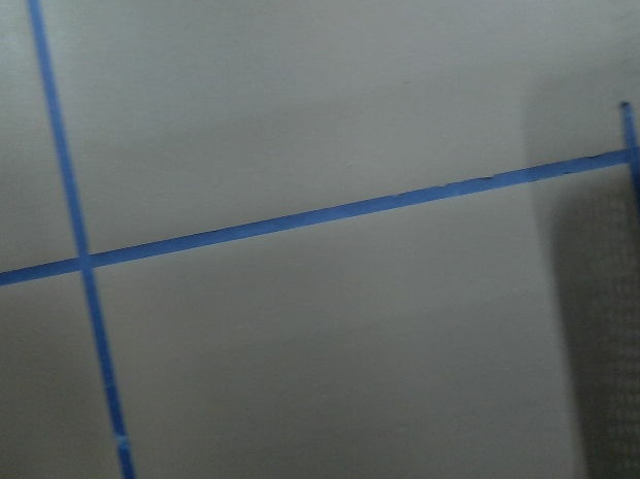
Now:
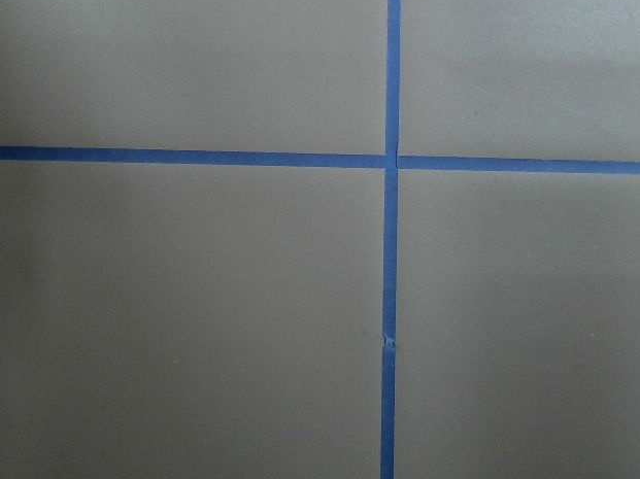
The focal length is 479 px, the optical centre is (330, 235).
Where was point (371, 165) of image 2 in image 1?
[65, 270]
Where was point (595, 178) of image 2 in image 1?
[293, 233]
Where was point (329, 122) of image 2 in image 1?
[18, 237]
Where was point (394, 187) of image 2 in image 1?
[93, 288]
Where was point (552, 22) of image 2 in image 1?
[215, 83]
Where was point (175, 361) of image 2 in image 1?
out of view
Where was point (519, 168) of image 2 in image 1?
[212, 241]
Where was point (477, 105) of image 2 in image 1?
[156, 187]
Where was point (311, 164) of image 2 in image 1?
[10, 282]
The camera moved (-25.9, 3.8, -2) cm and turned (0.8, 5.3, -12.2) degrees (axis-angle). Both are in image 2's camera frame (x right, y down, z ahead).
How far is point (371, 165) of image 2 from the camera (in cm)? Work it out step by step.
Match in image 1: (65, 270)
Lens distortion: small
Without the rotation = (65, 270) rotated by (-0.8, -5.3, 12.2) degrees = (2, 214)
Parallax in x = 2 - 371 = -369 px
Pixels from centre = 2 - 330 = -328 px
Depth = (focal length × move right - pixels from centre × move ahead) / parallax = (479 × (-25.9) - (-328) × (-2)) / (-369) = (-12406.1 - 656) / (-369) = -13062.1 / (-369) = 35.4 cm
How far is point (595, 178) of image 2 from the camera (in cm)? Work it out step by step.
Match in image 1: (293, 233)
Lens distortion: small
Without the rotation = (293, 233) rotated by (-0.8, -5.3, 12.2) degrees = (249, 227)
Parallax in x = 249 - 595 = -346 px
Pixels from centre = 249 - 330 = -81 px
Depth = (focal length × move right - pixels from centre × move ahead) / parallax = (479 × (-25.9) - (-81) × (-2)) / (-346) = (-12406.1 - 162) / (-346) = -12568.1 / (-346) = 36.3 cm
